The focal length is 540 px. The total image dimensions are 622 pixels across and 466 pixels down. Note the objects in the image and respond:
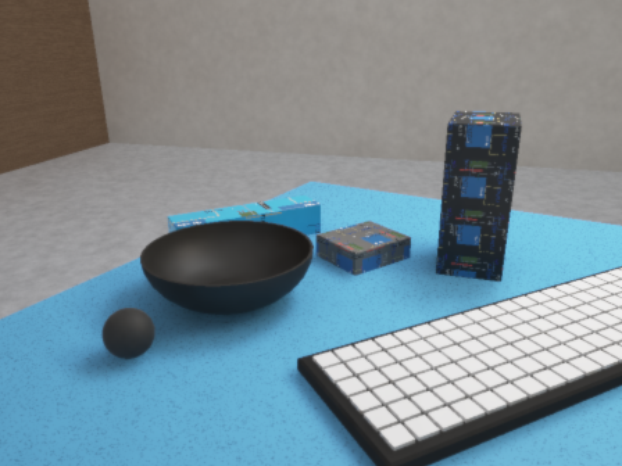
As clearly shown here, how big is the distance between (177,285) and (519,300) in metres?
0.316

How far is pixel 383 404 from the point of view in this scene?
37.2cm

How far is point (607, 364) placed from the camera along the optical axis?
41.1 centimetres

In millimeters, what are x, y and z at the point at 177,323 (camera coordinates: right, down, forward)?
(-128, 86, 506)

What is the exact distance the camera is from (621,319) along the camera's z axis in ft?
1.559

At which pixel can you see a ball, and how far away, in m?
(128, 333), 0.429 m

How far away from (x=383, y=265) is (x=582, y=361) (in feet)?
0.822

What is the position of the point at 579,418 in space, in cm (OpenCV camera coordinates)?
(18.8, 13.0, 37.9)

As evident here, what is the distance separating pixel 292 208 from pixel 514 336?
339 millimetres

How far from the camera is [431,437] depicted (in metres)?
0.342

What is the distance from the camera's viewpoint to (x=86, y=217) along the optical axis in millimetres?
2741

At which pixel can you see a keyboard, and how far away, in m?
(517,359), 0.421 m

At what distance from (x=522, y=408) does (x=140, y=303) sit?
1.208 ft

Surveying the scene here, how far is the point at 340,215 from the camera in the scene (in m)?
0.801

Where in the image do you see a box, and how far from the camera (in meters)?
(363, 247), 0.607 meters

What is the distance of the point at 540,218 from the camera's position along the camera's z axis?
2.552 ft

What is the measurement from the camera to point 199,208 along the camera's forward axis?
2.849m
